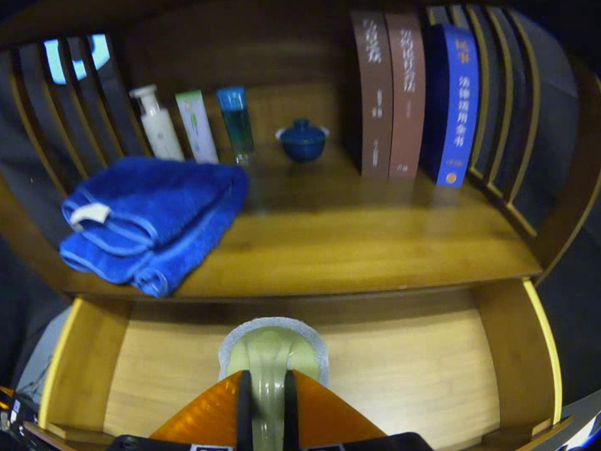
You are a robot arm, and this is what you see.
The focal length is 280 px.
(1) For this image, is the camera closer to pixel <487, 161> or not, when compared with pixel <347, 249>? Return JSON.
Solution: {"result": false}
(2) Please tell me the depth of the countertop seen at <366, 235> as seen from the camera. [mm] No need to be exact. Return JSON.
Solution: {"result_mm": 266}
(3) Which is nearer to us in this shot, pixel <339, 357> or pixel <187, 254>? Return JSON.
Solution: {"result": "pixel <187, 254>"}
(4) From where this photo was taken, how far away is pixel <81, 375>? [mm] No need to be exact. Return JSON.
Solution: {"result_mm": 189}
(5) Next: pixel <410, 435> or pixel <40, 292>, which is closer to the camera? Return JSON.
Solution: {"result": "pixel <410, 435>"}
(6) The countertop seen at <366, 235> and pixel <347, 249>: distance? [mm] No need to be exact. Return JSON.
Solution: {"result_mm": 28}
